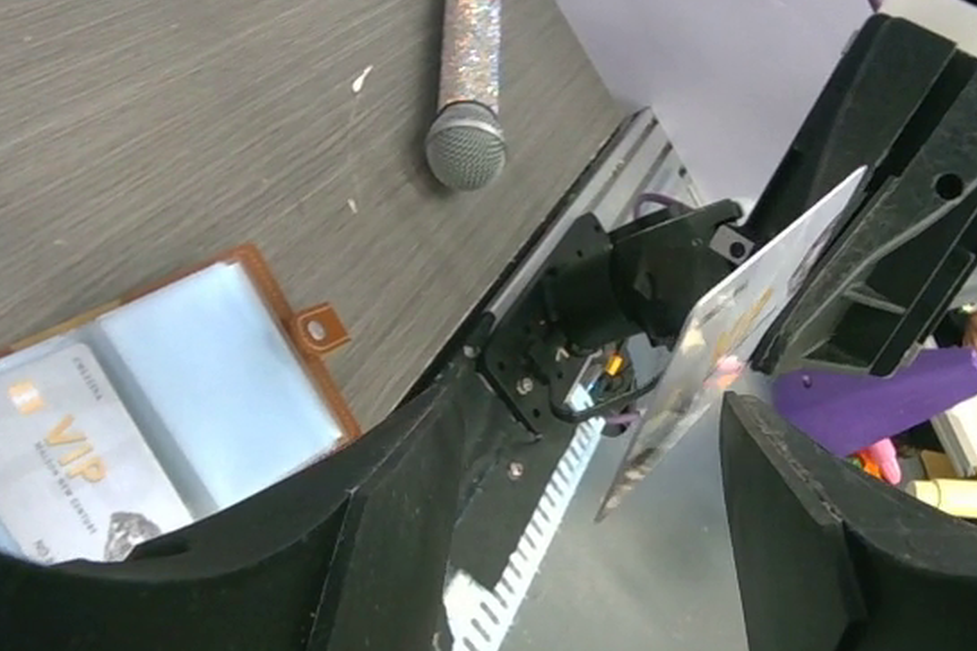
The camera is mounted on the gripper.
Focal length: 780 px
Is it wrong to say that the glittery silver microphone sits left of the exposed credit card @ x=40, y=433 from the camera's point of view? Answer: Yes.
If you were aiming the camera, would you swing it right or left to put the exposed credit card @ x=40, y=433 dead centre? Answer: Left.
Would the glittery silver microphone need a longer hook than the exposed credit card @ x=40, y=433 to pull it in to the camera? Answer: Yes.
If you set aside whichever of the exposed credit card @ x=40, y=433 and the glittery silver microphone is farther from the camera, is the glittery silver microphone what remains? Answer: No.
Using the usual image convention with the origin at the top-left corner, which has a greater row index: the exposed credit card @ x=40, y=433 or the glittery silver microphone? Answer: The exposed credit card.
Sweeping your gaze up the frame from its lower edge, which would you notice first, the glittery silver microphone or the exposed credit card @ x=40, y=433? Answer: The exposed credit card.
